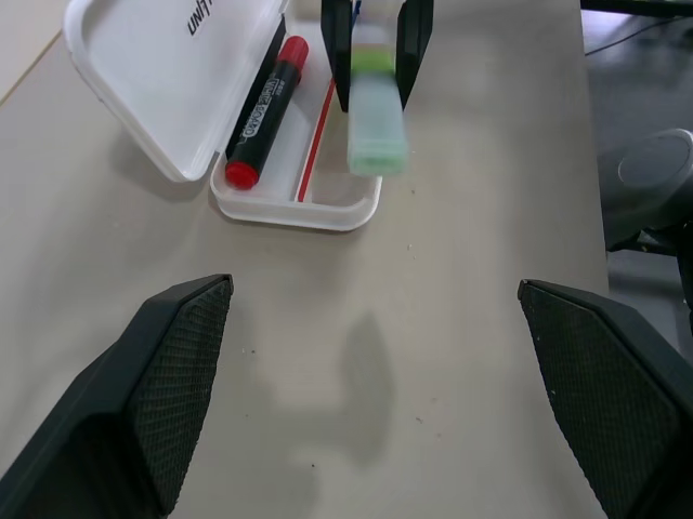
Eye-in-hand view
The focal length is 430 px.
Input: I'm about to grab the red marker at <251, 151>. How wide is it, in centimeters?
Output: 1.6 cm
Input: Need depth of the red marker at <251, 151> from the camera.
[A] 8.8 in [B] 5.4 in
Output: [A] 8.8 in
